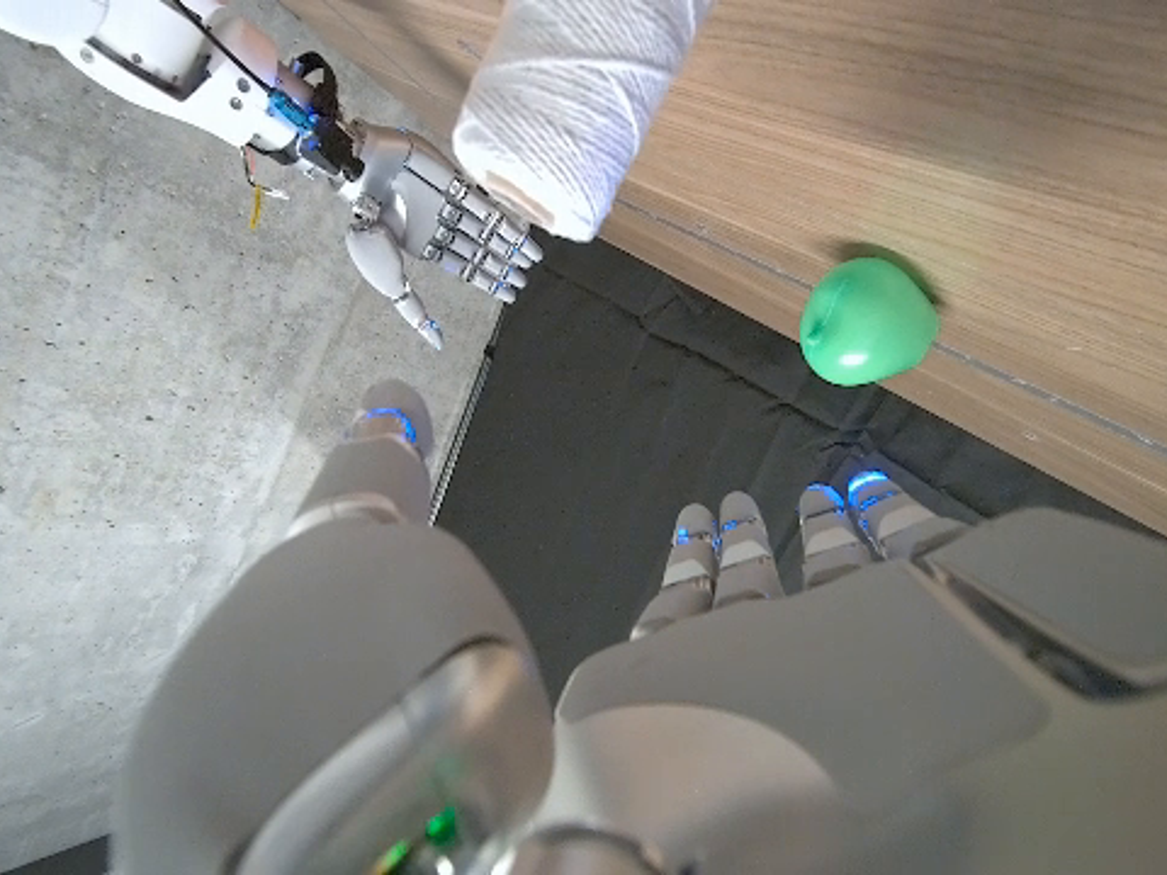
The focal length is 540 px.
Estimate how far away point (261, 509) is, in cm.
107.6
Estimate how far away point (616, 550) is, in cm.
101.7
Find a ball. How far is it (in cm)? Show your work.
Pixel: (871, 322)
Edge pixels: (819, 281), (907, 368)
Apparent span = √((907 - 819)² + (368 - 281)²) = 124 px
Actual span ≈ 7.2 cm
Distance = focal length × actual span / apparent span = 540 × 7.2 / 124 = 31.4 cm
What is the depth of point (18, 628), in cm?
87.8
